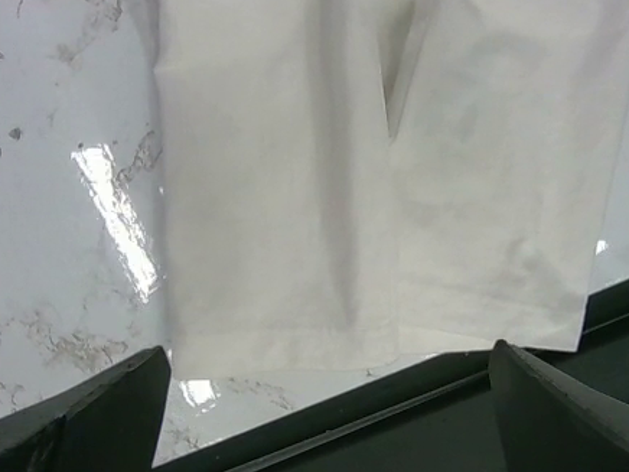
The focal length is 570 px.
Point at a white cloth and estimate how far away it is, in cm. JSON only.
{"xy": [393, 114], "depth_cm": 28.3}
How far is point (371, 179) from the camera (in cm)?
28.8
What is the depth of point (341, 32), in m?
0.27
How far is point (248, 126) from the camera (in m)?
0.27
